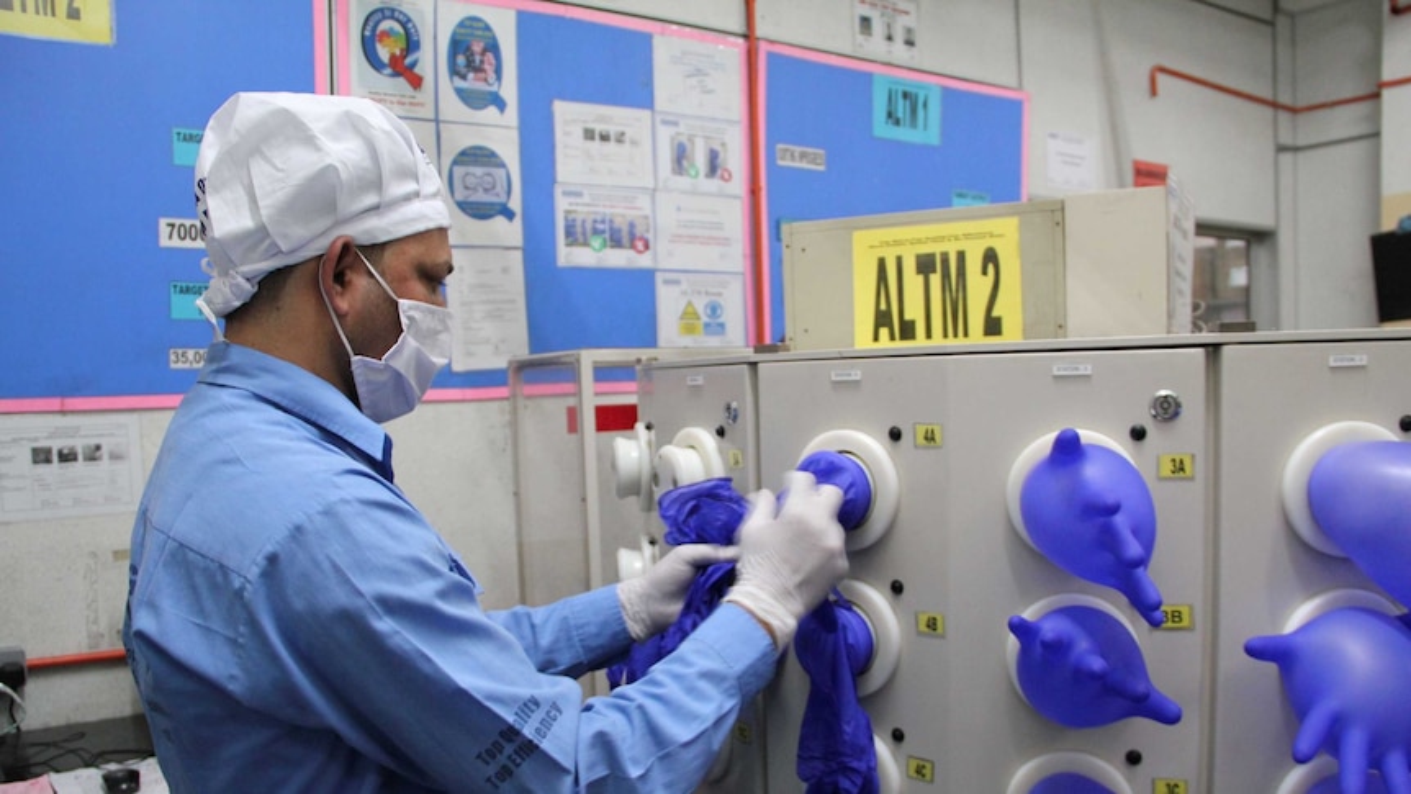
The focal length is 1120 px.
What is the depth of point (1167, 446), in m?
1.267
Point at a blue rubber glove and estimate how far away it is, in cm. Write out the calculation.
Location: (707, 583)
Opposite edges: (629, 683), (724, 478)
Size in pixels = sqrt((724 - 629)^2 + (683 - 478)^2) = 226 px
Physical size: about 29.7 cm
Depth = focal length * physical size / size in pixels = 1120 * 29.7 / 226 = 147.2 cm
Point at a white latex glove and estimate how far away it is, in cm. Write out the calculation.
Location: (789, 555)
Opposite edges: (775, 644), (812, 475)
Size in pixels = sqrt((812 - 775)^2 + (644 - 475)^2) = 173 px
Physical size: about 20.0 cm
Depth = focal length * physical size / size in pixels = 1120 * 20.0 / 173 = 129.5 cm
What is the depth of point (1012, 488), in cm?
132.2
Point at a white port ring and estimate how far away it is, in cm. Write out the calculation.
Location: (1305, 472)
Opposite edges: (1295, 531), (1343, 423)
Size in pixels = sqrt((1343 - 1295)^2 + (531 - 423)^2) = 118 px
Physical size: about 12.7 cm
Depth = focal length * physical size / size in pixels = 1120 * 12.7 / 118 = 120.5 cm
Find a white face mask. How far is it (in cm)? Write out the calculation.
Location: (403, 357)
Opposite edges: (378, 421), (418, 302)
Size in pixels = sqrt((418 - 378)^2 + (421 - 302)^2) = 126 px
Physical size: about 14.5 cm
Depth = focal length * physical size / size in pixels = 1120 * 14.5 / 126 = 128.9 cm
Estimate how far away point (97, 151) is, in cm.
213.9
